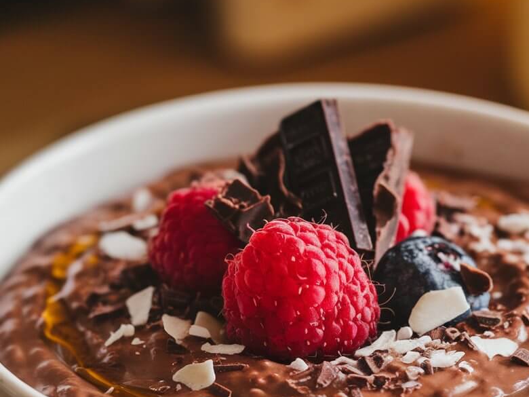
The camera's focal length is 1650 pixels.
* **the chocolate shaving at (381, 179) longest visible dimension:** 2.2 centimeters
* **width of the blueberry:** 1.4 centimeters
* **true width of the raspberry at (298, 292):** 2.2 centimeters
* **the raspberry at (298, 292) camera distance:** 22.5 centimeters
